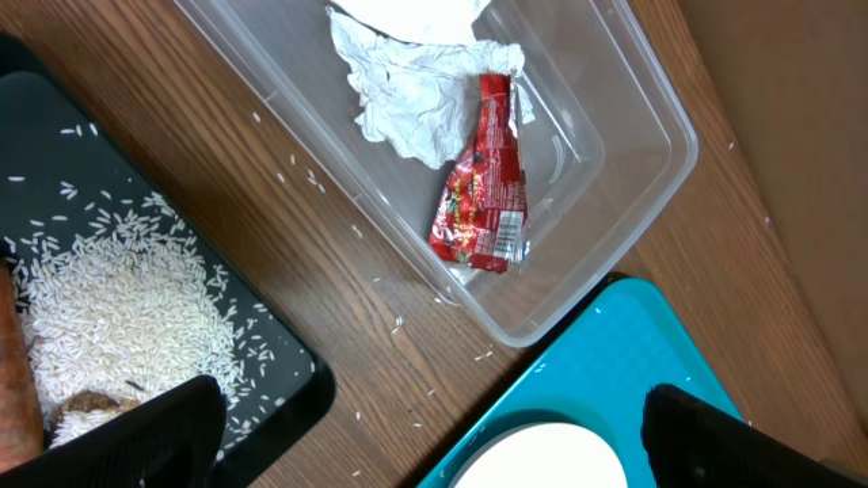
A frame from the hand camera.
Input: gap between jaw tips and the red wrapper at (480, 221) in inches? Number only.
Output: 8.9
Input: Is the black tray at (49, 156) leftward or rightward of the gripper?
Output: left
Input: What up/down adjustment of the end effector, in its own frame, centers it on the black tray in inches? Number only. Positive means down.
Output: -0.4
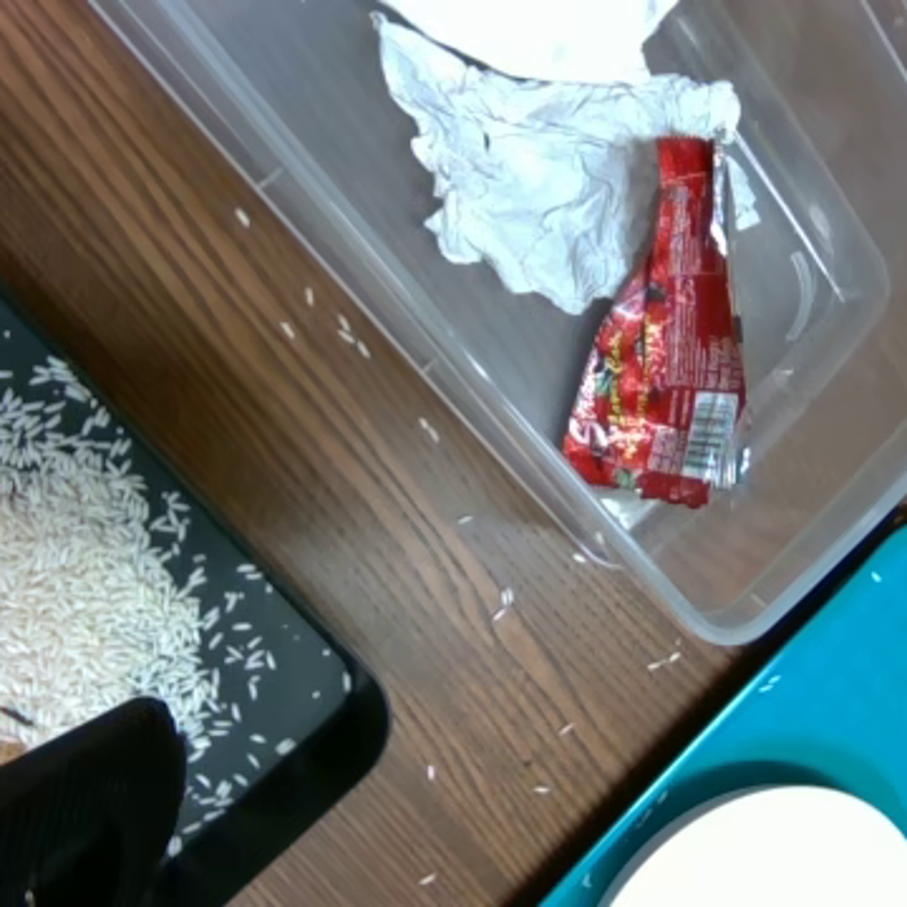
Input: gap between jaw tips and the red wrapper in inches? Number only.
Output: 9.0
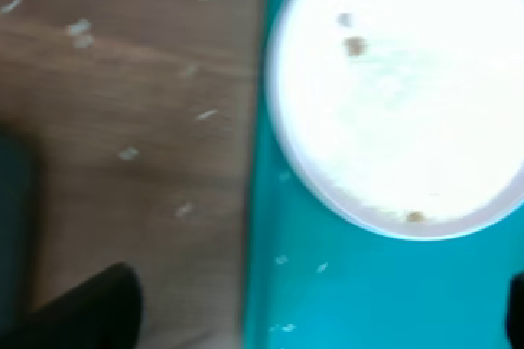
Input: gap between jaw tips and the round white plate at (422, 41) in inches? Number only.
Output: 8.5
